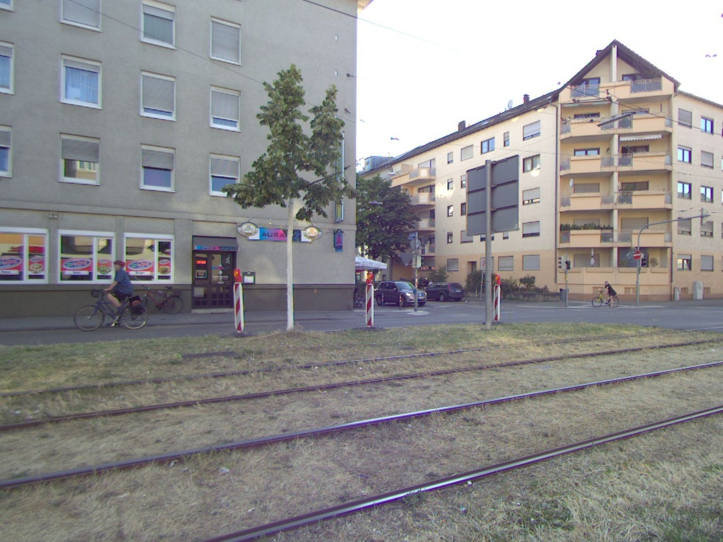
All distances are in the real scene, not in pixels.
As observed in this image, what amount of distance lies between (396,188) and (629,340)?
4106 cm

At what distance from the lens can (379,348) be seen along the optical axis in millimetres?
8687

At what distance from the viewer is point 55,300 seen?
1716cm

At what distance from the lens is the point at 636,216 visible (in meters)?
35.2

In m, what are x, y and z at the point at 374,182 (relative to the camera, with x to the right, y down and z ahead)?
(1.42, -8.94, 48.69)

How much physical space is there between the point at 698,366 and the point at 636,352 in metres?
1.33

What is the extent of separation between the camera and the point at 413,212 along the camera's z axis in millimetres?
47647

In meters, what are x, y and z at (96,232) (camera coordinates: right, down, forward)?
(-9.69, -1.37, 17.72)

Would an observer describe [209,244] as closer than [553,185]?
Yes

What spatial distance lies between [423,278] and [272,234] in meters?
25.9

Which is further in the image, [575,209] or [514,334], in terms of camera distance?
[575,209]

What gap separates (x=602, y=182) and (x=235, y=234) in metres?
30.0

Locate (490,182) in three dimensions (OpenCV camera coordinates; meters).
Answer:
(3.38, -2.22, 11.88)

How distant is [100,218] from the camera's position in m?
17.8

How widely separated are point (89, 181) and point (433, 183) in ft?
128

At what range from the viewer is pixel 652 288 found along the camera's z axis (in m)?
33.6

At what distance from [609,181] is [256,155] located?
108 feet

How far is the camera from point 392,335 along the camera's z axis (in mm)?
10200

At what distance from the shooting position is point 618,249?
3402 centimetres

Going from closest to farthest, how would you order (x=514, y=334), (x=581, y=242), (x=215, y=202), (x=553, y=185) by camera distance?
(x=514, y=334), (x=215, y=202), (x=581, y=242), (x=553, y=185)

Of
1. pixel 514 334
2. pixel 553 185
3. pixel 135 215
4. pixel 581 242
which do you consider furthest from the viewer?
pixel 553 185

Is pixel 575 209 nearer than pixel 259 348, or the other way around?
pixel 259 348

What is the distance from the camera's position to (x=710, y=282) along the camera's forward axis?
37161 mm
